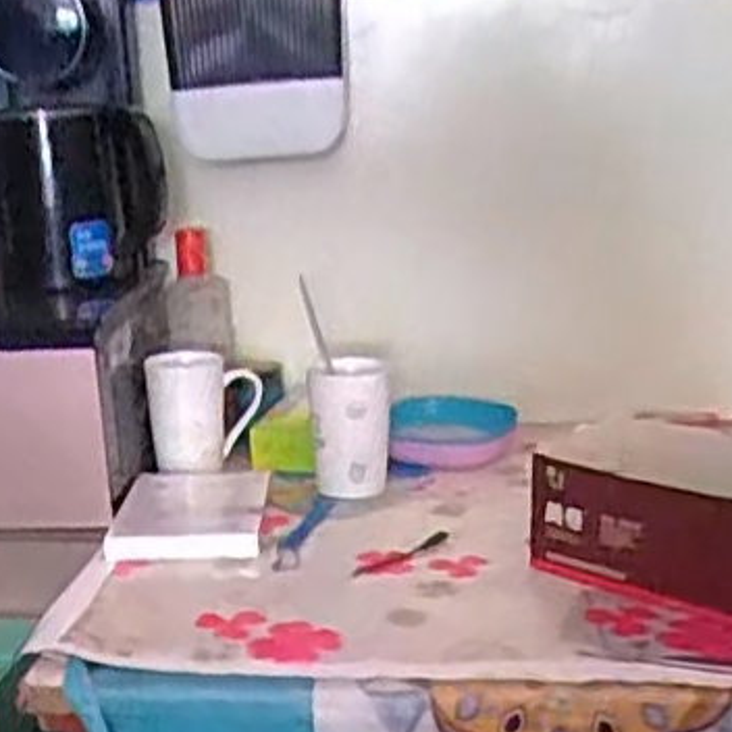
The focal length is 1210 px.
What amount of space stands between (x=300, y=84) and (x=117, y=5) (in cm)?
19.1

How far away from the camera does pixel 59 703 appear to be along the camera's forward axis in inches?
30.28

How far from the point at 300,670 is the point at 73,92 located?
620 millimetres

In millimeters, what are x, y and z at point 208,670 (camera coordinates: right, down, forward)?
(-103, 201, 783)

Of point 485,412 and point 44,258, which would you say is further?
point 485,412

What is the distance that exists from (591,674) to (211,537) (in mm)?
343

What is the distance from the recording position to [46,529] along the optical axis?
102.6 cm

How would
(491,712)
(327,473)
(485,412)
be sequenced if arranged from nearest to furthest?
(491,712) < (327,473) < (485,412)

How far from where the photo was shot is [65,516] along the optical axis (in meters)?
1.028

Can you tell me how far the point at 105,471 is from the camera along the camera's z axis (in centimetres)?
103.2

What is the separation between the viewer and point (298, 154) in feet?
3.914

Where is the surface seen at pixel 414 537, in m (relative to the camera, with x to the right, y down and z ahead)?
(0.041, 0.144, 1.012)

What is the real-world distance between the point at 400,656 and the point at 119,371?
0.456 m

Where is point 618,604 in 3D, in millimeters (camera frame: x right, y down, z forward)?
(179, 170, 868)

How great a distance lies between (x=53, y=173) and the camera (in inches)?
43.10

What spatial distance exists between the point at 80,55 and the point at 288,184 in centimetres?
23.0

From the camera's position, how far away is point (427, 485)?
113.1 centimetres

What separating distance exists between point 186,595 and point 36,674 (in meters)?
0.152

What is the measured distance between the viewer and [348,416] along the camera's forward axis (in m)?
1.048

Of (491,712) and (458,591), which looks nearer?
(491,712)

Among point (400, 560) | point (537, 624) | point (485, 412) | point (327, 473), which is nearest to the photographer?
point (537, 624)

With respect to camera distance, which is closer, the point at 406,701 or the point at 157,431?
the point at 406,701

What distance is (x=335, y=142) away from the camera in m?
1.184
